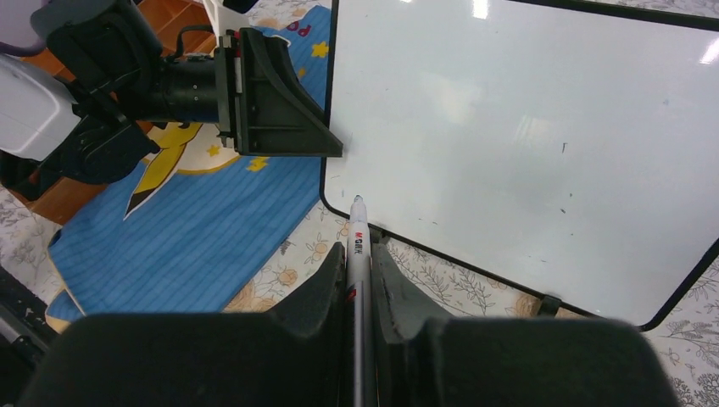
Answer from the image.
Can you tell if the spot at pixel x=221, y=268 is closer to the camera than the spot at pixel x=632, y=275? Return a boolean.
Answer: False
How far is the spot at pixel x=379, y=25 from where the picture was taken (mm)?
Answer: Around 281 mm.
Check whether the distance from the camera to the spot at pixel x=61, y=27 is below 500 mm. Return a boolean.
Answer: True
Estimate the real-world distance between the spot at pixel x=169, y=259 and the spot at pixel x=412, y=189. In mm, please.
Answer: approx 260 mm
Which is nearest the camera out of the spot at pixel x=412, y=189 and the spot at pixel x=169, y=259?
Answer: Closer: the spot at pixel x=412, y=189
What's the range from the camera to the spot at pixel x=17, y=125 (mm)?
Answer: Estimated at 252 mm.
